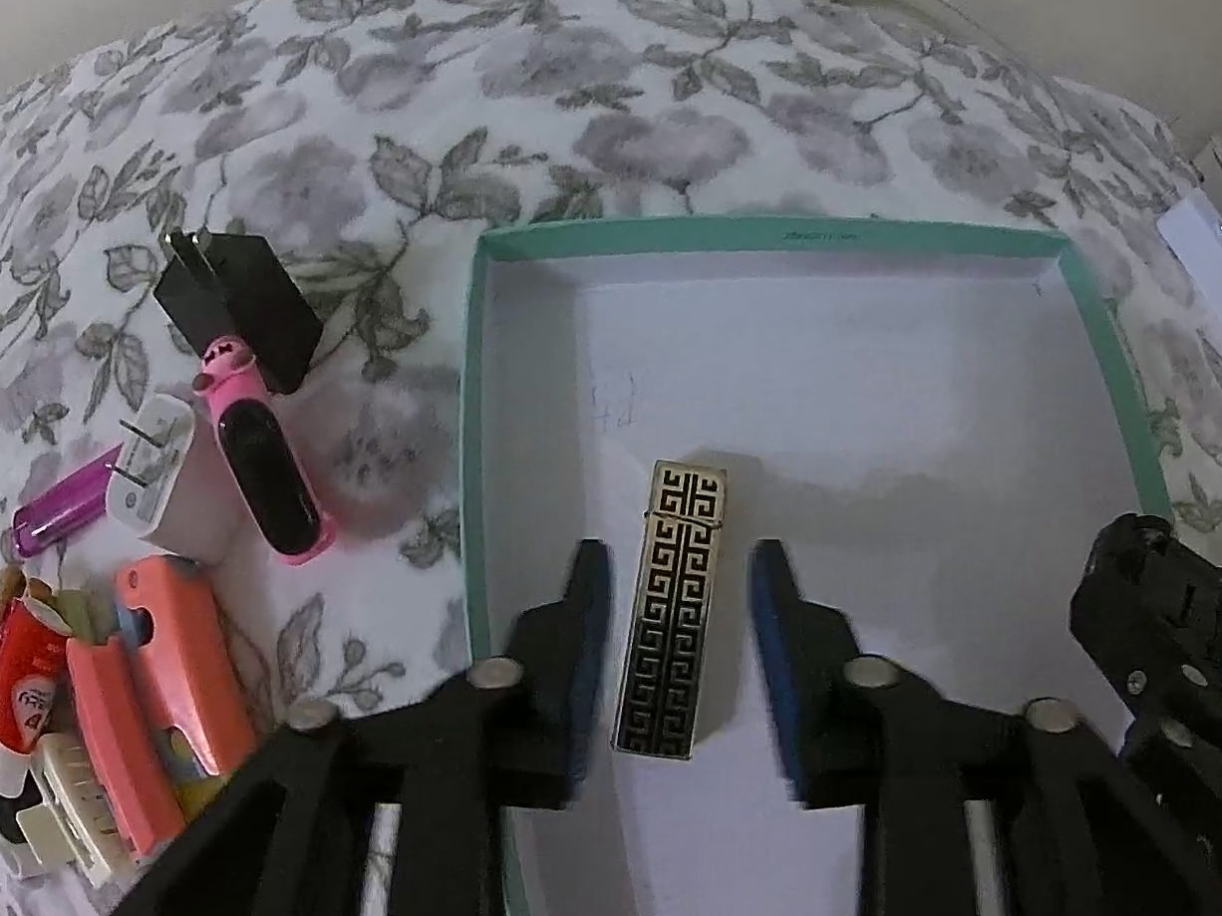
For the gold-and-black patterned lighter to have a larger x coordinate than the white plug @ column 155, row 480, which way must the x-axis increase across the image: left or right?
right
Which way should the black plug @ column 235, row 306 slide to reach the farther side edge of the photo, left or right?
right
For the black plug @ column 235, row 306 to come early in a sideways sweep across the picture, which side should the sweep start on, right or left?
left
Sweeping your eyes right to left across the picture, which one do you see second, the white plug @ column 155, row 480 or the gold-and-black patterned lighter?
the white plug
For a loop over y counting down from height-1 in top-left-origin pixel coordinates, which is reached first, the gold-and-black patterned lighter or the black plug @ column 235, row 306?
the gold-and-black patterned lighter
Looking from the bottom of the picture upward, is the black plug @ column 235, row 306 seen later than the white plug @ column 155, row 480?
yes
